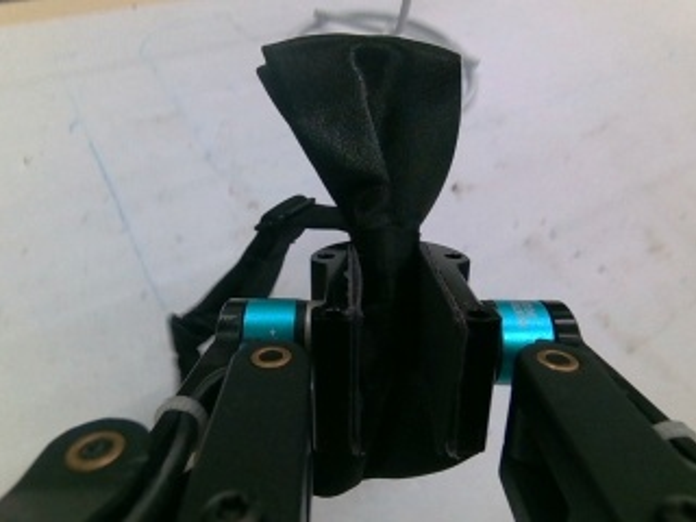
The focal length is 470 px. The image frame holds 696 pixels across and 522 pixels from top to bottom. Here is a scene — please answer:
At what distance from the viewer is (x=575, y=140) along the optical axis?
1.030 ft

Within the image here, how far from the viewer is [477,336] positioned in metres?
0.077

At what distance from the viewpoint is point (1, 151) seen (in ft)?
0.795

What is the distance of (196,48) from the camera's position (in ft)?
1.038

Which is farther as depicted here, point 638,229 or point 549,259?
point 638,229

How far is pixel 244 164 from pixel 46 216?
0.100 metres

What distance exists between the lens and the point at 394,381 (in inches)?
3.78

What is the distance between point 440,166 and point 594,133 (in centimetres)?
27.7

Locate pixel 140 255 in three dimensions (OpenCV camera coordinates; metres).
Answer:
(-0.097, -0.002, 0.217)

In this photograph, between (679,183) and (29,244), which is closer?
(29,244)

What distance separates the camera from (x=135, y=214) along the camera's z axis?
0.230m

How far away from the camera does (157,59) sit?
30.4 centimetres

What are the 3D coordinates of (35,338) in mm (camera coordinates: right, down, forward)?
(-127, 31, 188)

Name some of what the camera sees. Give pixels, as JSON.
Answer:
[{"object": "strap", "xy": [264, 259]}]

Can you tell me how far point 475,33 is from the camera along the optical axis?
0.378 metres

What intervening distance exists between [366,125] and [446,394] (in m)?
0.052

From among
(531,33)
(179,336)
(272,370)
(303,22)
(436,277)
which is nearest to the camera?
(272,370)

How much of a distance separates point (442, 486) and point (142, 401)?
0.389 ft
